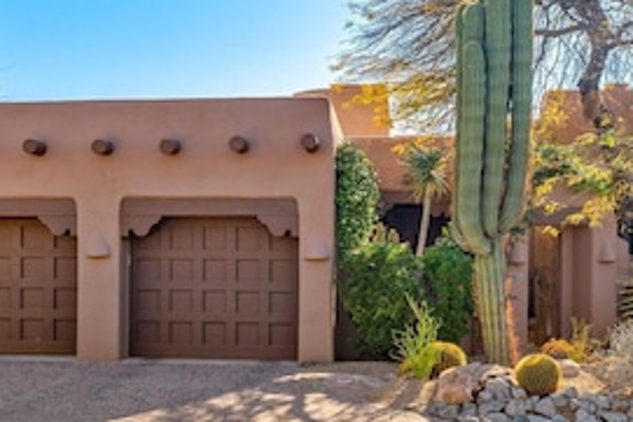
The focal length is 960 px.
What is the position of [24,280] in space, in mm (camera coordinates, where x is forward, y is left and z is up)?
(13415, 4174, -1002)

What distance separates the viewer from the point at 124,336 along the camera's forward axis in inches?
518

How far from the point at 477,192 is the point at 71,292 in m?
6.30

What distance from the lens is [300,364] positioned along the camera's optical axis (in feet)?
41.6

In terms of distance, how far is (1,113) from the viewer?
13.2 metres

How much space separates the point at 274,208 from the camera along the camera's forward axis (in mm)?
12991

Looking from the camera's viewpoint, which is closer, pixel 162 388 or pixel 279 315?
pixel 162 388

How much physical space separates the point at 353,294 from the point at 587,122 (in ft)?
19.5

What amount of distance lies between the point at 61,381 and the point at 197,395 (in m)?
1.94

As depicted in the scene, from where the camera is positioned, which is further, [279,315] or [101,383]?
[279,315]

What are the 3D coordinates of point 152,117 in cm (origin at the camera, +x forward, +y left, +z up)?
(1312, 226, 128)

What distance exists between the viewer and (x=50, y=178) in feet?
42.9

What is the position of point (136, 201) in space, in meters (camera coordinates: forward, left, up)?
(13.07, 2.49, 0.12)

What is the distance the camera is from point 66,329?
43.9 ft

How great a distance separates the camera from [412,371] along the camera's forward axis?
421 inches

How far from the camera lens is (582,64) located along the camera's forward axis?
1578 cm

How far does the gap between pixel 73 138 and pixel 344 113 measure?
9.12m

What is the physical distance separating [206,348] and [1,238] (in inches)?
132

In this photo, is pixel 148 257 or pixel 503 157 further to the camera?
pixel 148 257

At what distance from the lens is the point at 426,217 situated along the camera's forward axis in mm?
16209

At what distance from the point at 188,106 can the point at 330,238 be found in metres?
2.69
